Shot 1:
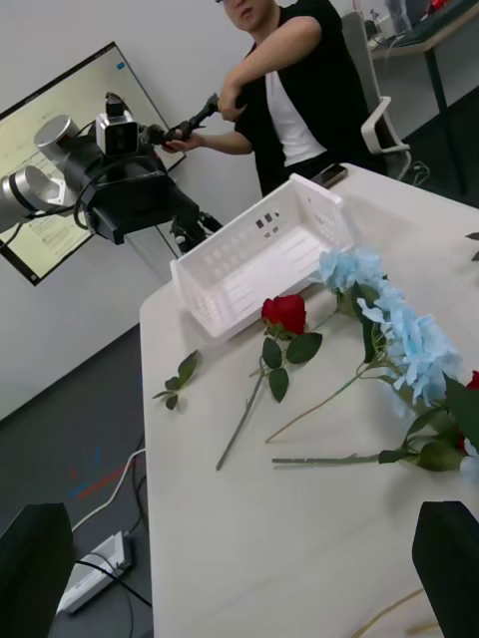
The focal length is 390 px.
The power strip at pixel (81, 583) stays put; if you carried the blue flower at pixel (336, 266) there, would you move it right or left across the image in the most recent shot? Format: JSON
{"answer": "left"}
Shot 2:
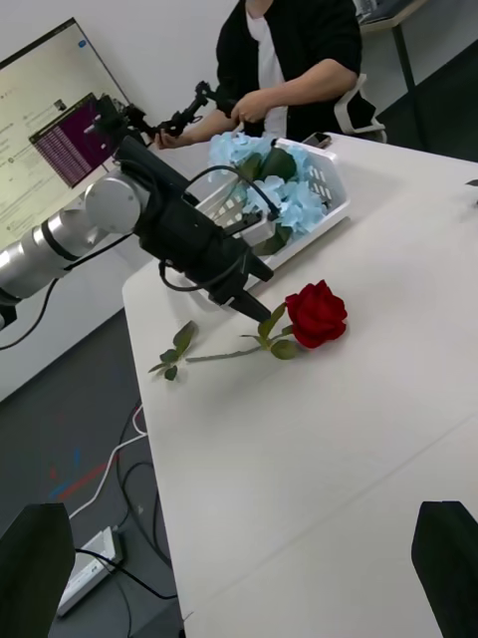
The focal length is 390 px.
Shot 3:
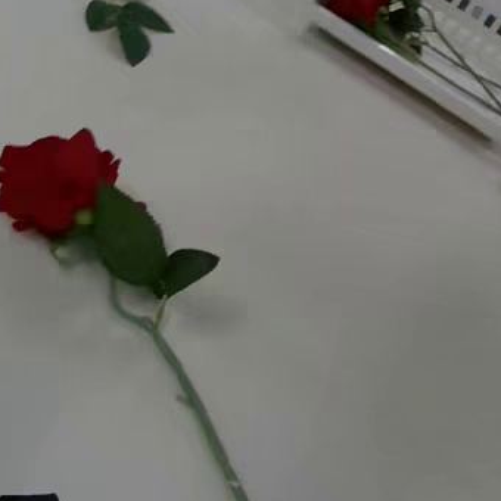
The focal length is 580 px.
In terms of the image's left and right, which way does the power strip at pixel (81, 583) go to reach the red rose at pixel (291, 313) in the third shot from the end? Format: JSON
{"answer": "right"}
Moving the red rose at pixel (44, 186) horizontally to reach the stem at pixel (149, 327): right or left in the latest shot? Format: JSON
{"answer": "right"}
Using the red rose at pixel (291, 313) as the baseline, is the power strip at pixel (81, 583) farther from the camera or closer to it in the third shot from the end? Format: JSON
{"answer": "farther"}
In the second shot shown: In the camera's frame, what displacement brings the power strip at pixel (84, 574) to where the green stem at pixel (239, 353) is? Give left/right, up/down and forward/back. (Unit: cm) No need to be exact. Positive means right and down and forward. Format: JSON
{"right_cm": 55, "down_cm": -87, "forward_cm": -73}
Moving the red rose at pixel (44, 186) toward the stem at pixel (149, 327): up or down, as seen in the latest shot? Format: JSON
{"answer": "down"}
